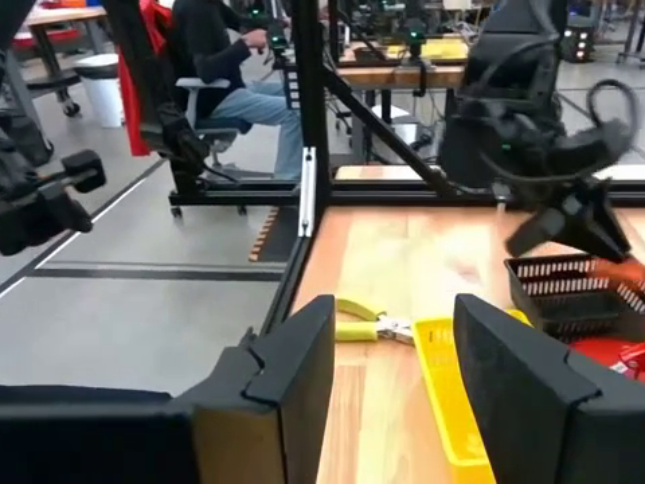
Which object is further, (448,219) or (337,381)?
(448,219)

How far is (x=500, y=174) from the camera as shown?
0.38m

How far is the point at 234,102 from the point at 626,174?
186.9cm

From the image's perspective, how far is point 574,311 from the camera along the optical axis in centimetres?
48.2

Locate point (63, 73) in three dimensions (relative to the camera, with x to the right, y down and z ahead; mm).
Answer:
(-2380, -1561, 4204)

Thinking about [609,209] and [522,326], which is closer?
[522,326]

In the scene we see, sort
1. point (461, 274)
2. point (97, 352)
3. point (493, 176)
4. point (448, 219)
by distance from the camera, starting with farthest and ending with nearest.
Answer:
point (97, 352) → point (448, 219) → point (461, 274) → point (493, 176)

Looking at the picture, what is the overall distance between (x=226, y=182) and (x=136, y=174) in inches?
107.38

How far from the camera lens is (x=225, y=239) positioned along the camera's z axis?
2356 mm

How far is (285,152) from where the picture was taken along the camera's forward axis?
241.5 centimetres

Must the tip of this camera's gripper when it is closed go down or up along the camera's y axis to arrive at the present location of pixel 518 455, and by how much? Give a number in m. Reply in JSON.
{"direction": "down", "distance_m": 0.019}

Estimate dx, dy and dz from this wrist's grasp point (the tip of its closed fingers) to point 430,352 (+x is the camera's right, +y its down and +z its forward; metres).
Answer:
(0.089, 0.093, 0.322)

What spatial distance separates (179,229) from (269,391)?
256.4cm

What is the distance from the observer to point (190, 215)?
2.64m

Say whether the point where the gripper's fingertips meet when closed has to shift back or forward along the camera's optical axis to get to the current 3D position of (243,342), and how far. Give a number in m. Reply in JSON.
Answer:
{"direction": "forward", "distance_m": 0.321}

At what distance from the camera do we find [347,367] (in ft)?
1.47

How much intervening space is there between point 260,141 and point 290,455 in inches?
133.11

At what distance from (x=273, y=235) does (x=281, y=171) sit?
0.40 meters

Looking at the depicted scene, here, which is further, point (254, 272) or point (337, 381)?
point (254, 272)

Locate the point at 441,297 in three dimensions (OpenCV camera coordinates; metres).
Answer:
(0.148, 0.069, 0.531)

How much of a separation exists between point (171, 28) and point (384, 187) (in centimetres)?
176.0

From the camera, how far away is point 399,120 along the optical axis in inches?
131.35

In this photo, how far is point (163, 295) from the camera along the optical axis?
6.508 feet

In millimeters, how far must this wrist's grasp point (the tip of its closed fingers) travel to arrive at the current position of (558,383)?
50

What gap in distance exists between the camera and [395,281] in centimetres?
57.0

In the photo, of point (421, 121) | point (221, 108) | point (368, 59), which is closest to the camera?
point (368, 59)

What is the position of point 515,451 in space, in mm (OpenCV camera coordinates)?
(33, 36, 73)
